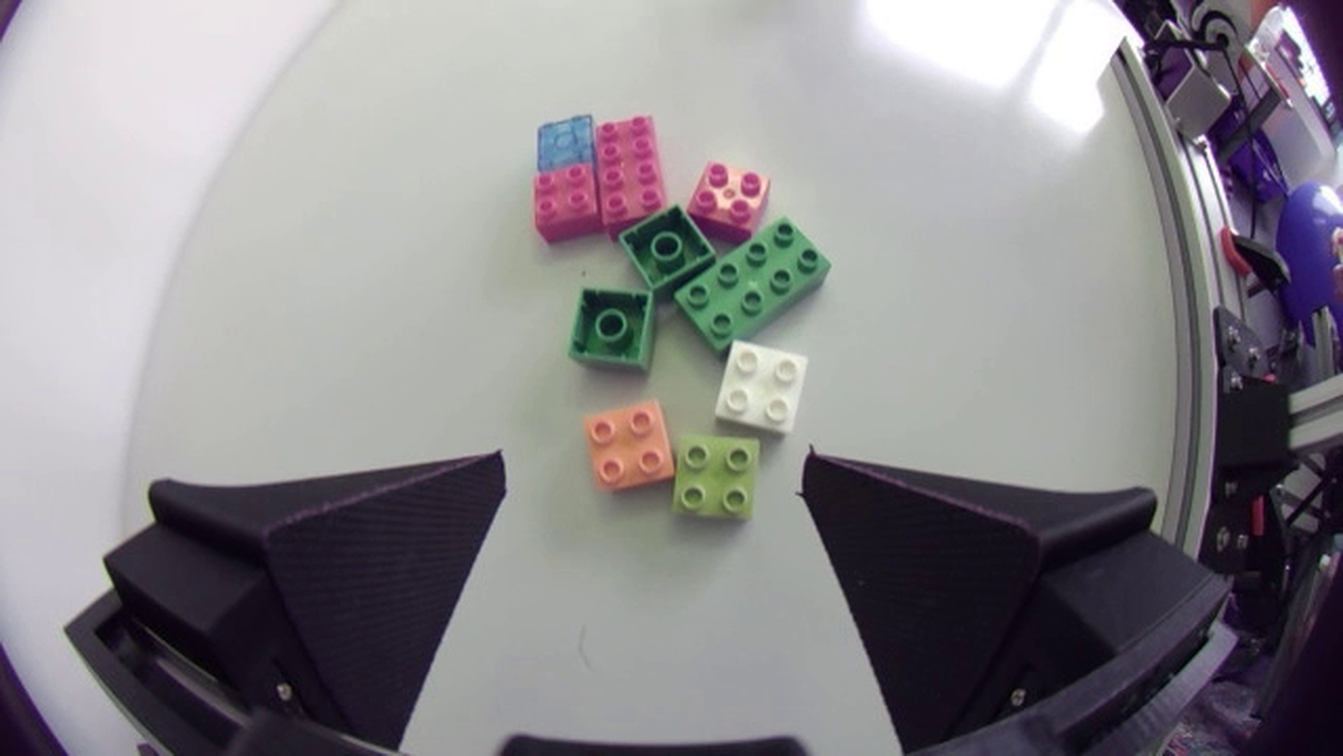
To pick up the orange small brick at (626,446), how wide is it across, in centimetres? 3 cm.
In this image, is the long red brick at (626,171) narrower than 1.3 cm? No.
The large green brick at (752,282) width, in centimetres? 3 cm.
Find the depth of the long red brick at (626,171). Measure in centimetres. 22 cm.
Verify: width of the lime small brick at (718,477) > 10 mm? Yes.
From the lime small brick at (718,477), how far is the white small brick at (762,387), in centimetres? 4 cm.
